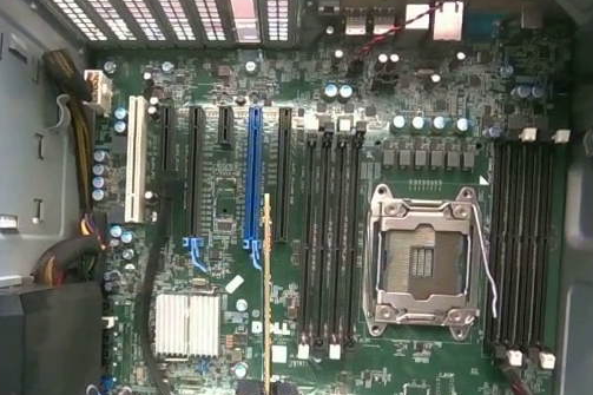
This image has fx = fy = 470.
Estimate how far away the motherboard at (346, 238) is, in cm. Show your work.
Actual span: about 30.3 cm
Endpoints: (111, 225), (559, 250)
Span in the image = sqrt((559 - 111)^2 + (250 - 225)^2) = 449 px
Distance = focal length * actual span / span in the image = 470 * 30.3 / 449 = 31.7 cm
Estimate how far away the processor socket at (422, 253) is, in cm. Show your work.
Actual span: about 8.4 cm
Endpoints: (419, 325), (425, 199)
Span in the image = sqrt((425 - 419)^2 + (325 - 199)^2) = 126 px
Distance = focal length * actual span / span in the image = 470 * 8.4 / 126 = 31.3 cm
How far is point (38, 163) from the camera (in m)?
0.273
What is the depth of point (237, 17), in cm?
27.8
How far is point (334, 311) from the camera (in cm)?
31.8
